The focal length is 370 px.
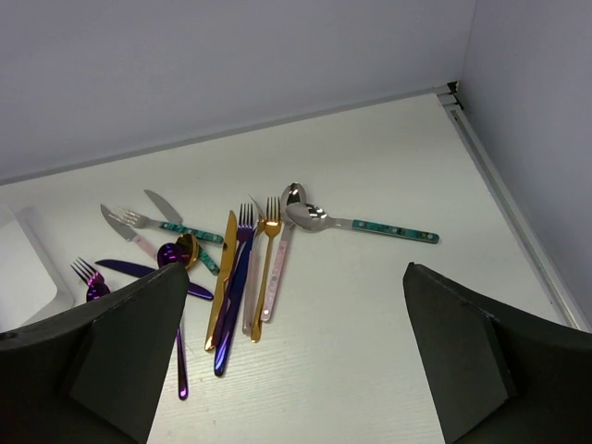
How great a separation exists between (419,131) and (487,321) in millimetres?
562

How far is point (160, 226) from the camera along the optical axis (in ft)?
1.850

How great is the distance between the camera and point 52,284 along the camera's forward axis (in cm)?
55.0

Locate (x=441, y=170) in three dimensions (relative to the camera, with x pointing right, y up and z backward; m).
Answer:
(0.222, 0.075, -0.541)

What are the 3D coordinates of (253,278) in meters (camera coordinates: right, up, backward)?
(-0.053, -0.079, -0.493)

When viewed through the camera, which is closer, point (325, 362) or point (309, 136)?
point (325, 362)

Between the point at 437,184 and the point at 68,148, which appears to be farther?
the point at 68,148

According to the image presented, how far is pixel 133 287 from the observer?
0.113 m

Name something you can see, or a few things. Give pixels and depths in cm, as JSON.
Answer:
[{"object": "teal-handled spoon", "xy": [370, 225], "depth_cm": 50.2}]

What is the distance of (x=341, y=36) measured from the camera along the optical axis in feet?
1.868

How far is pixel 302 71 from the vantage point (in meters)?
0.613

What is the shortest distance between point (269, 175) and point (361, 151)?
0.154m

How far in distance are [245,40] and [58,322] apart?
0.561 m

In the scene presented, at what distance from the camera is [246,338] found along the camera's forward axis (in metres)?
0.451

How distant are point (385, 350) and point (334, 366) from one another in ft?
0.200

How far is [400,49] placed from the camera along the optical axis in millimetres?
598

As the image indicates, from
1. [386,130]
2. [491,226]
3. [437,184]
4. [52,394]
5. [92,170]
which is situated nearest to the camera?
[52,394]

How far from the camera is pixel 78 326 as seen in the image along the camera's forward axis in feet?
0.268
